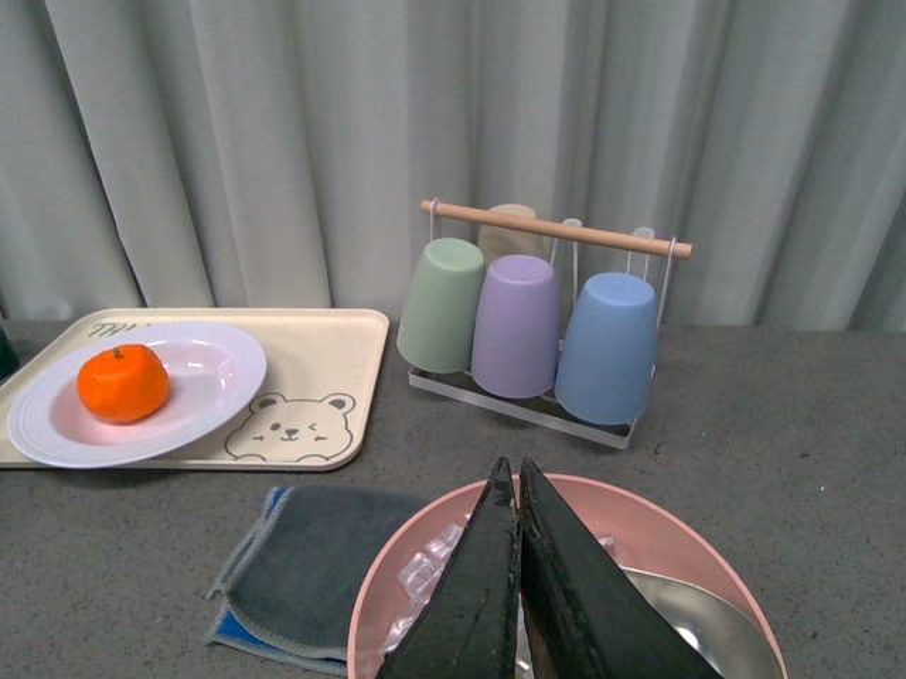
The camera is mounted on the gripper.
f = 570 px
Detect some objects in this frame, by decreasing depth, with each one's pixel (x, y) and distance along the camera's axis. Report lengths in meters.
- green cup: [9, 362], 0.622 m
- white plate: [215, 369], 0.603 m
- beige bear tray: [310, 409], 0.560 m
- beige cup: [496, 242], 0.558 m
- cup drying rack: [544, 410], 0.532 m
- orange fruit: [121, 384], 0.509 m
- green cup: [436, 327], 0.500 m
- purple cup: [515, 343], 0.463 m
- blue cup: [605, 368], 0.435 m
- dark gray cloth: [293, 582], 0.386 m
- pink bowl: [649, 538], 0.326 m
- clear plastic ice cube: [419, 576], 0.313 m
- silver metal spoon: [719, 631], 0.259 m

